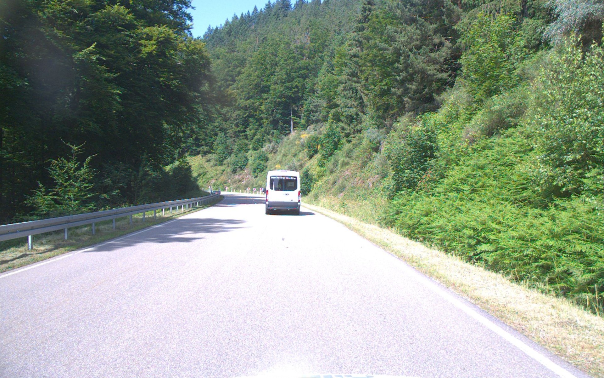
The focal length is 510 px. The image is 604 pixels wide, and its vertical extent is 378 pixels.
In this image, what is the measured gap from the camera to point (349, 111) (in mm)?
67144

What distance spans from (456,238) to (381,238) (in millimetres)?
2239

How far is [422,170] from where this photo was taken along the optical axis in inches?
901

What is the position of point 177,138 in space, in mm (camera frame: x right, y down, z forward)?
(-11566, -4070, 45417)

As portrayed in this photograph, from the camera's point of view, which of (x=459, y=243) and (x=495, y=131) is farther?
(x=495, y=131)

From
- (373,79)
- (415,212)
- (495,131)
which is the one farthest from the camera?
(373,79)

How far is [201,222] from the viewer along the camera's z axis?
2233 cm

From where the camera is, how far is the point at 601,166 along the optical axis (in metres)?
11.3

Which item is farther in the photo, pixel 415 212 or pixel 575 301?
pixel 415 212

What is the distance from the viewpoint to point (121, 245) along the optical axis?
44.9ft

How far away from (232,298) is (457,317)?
304 cm

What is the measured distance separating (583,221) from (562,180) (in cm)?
272

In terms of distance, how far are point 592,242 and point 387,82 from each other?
1734 inches

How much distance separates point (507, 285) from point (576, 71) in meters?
5.77

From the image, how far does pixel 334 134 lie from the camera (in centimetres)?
7444

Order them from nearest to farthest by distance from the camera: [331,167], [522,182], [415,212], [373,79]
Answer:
1. [522,182]
2. [415,212]
3. [373,79]
4. [331,167]

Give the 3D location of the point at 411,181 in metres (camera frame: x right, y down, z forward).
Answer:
(4.64, -0.20, 22.44)

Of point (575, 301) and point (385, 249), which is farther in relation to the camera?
point (385, 249)

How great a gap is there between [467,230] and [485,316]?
7239 mm

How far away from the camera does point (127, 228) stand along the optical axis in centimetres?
1852

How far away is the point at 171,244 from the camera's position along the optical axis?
13796 millimetres

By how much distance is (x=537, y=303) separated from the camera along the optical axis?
273 inches

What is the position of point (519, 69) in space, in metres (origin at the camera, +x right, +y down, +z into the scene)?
(12.78, -6.66, 30.49)
